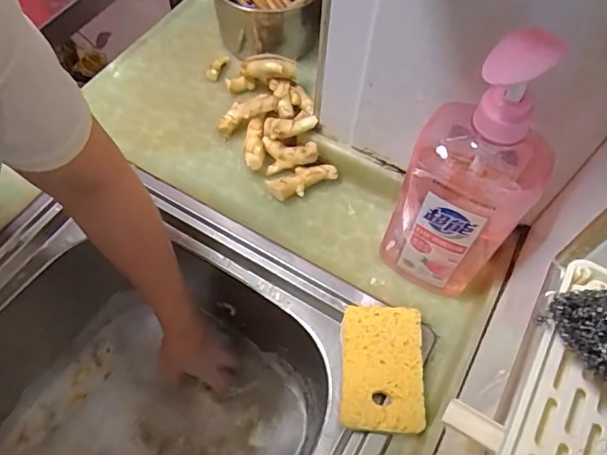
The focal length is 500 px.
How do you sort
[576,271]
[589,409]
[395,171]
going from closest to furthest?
[589,409], [576,271], [395,171]

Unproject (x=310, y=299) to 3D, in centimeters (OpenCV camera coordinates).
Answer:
(0.7, 7.2, 49.5)

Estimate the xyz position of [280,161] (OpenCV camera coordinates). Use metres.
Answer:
(-0.025, -0.073, 0.548)

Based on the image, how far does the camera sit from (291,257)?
506mm

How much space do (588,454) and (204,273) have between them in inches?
16.32

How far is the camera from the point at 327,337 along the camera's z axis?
484 millimetres

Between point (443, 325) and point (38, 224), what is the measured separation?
0.431m

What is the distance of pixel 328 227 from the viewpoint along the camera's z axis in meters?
0.526

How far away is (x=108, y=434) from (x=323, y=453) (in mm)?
296

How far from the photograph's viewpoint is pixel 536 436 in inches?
9.27

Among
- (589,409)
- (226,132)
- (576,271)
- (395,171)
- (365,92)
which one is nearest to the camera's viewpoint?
(589,409)

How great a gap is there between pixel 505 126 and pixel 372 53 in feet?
0.510

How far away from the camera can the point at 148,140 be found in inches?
22.48

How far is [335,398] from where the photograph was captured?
1.498ft

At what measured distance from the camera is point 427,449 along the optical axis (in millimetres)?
395

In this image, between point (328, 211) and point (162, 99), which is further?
point (162, 99)

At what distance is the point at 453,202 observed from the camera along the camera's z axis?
0.360 meters

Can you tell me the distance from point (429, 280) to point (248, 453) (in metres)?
0.310

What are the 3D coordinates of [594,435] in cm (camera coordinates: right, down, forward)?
(13.9, 10.0, 23.8)

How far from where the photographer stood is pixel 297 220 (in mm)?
531

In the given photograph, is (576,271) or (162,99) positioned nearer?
(576,271)

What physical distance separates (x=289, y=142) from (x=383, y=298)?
201 mm

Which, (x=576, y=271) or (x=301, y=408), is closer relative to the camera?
(x=576, y=271)
